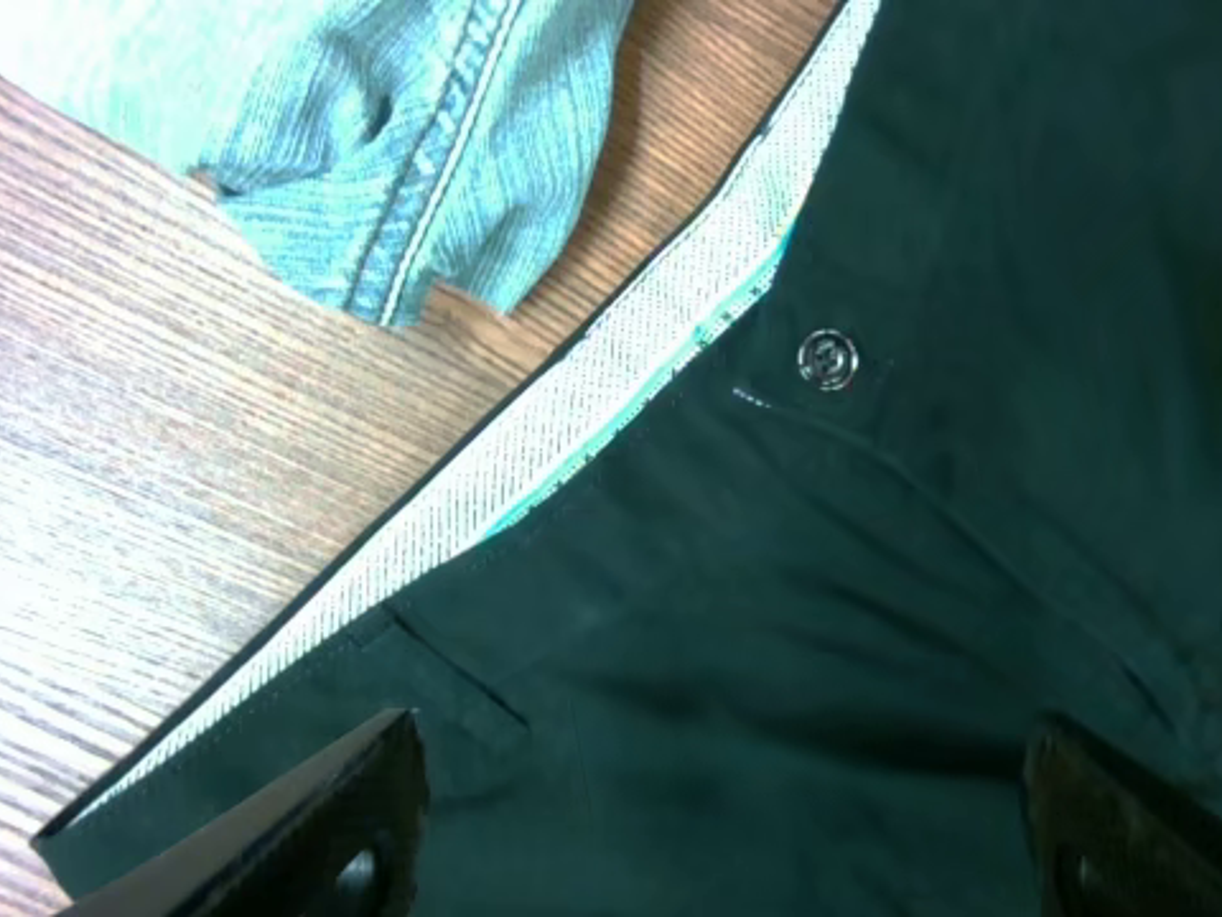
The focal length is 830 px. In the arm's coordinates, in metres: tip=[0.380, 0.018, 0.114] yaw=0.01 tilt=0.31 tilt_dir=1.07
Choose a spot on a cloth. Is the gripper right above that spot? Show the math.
Cloth: pixel (388, 123)
Going straight down, the gripper lands at: (657, 507)
Error right in the image: about -0.053 m
Error up in the image: about 0.086 m
Image right, in the arm's axes = (cos(yaw), sin(yaw)) = (cos(0.01), sin(0.01)) = (1.000, 0.010)
Image up, in the arm's axes = (-sin(yaw), cos(yaw)) = (-0.010, 1.000)
Move = error right * image right + error up * image up = -0.053 * (1.000, 0.010) + 0.086 * (-0.010, 1.000) = (-0.054, 0.085) m
Target = tip + move = (0.380, 0.018) + (-0.054, 0.085) = (0.326, 0.103) m
Distance to move = sqrt((-0.054)^2 + 0.085^2) = 0.101 m
Lined up (within 0.02 m)? 0.101 >= 0.02, so no
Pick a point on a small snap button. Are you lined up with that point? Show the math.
Small snap button: pixel (828, 357)
Going straight down, the gripper lands at: (657, 507)
Error right in the image: about 0.043 m
Error up in the image: about 0.038 m
Image right, in the arm's axes = (cos(yaw), sin(yaw)) = (cos(0.01), sin(0.01)) = (1.000, 0.010)
Image up, in the arm's axes = (-sin(yaw), cos(yaw)) = (-0.010, 1.000)
Move = error right * image right + error up * image up = 0.043 * (1.000, 0.010) + 0.038 * (-0.010, 1.000) = (0.043, 0.038) m
Target = tip + move = (0.380, 0.018) + (0.043, 0.038) = (0.423, 0.056) m
Distance to move = sqrt(0.043^2 + 0.038^2) = 0.057 m
Lined up (within 0.02 m)? 0.057 >= 0.02, so no
